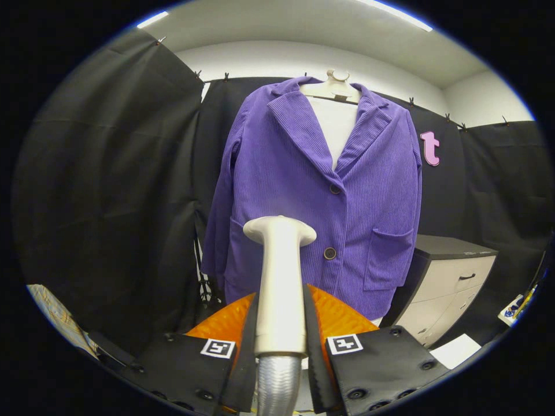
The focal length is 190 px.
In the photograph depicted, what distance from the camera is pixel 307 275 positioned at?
32.0 cm

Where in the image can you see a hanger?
[333,89]

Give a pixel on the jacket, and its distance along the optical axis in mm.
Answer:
(325, 196), 324 mm

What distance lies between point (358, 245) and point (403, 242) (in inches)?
4.22

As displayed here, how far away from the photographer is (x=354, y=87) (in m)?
0.376

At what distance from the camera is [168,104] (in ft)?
2.509

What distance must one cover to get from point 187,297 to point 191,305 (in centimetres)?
9.3

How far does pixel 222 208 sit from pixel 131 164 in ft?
2.001

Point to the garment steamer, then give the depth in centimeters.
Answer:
(280, 278), 11.5 centimeters

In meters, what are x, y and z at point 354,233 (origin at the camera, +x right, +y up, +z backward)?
(0.138, -0.052, -0.316)

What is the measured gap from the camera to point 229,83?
3.555ft

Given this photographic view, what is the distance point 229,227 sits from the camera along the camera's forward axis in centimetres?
37.0

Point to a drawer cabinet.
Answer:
(446, 283)

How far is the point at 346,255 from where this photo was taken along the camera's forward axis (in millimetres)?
314

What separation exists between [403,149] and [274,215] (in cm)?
32.6

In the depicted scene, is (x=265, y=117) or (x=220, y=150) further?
(x=220, y=150)

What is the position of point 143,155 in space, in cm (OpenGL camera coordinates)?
(-61.6, 28.6, -67.9)

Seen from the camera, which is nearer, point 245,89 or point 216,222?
point 216,222

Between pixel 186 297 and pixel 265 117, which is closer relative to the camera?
pixel 265 117

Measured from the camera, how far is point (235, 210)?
0.343 metres

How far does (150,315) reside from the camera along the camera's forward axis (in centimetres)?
66.9
